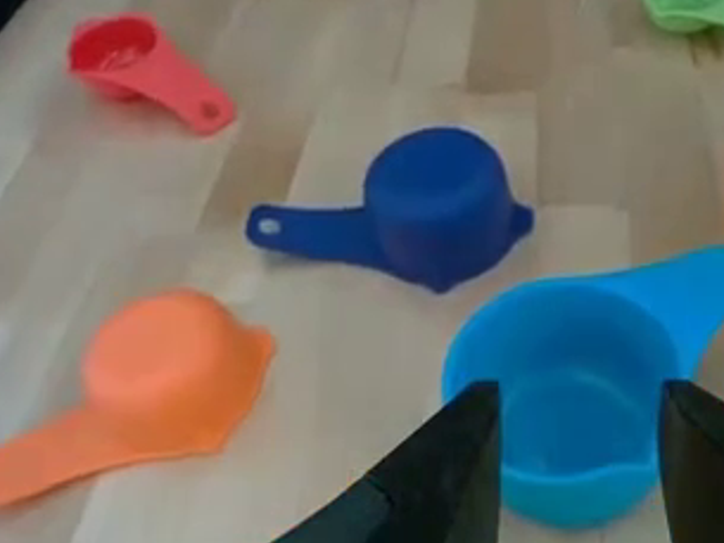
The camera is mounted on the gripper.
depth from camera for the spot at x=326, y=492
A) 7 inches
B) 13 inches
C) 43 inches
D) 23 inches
B
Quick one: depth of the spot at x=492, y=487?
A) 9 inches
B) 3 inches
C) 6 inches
B
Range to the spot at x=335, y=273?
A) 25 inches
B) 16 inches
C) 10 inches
B
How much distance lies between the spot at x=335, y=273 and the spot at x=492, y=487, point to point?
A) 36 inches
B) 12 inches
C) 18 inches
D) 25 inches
B
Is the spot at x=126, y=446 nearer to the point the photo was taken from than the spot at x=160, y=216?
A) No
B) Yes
B
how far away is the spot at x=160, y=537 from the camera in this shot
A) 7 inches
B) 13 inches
B
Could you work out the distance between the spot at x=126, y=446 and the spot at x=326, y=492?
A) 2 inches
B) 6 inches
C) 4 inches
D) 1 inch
C
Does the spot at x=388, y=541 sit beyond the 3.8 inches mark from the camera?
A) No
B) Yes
A
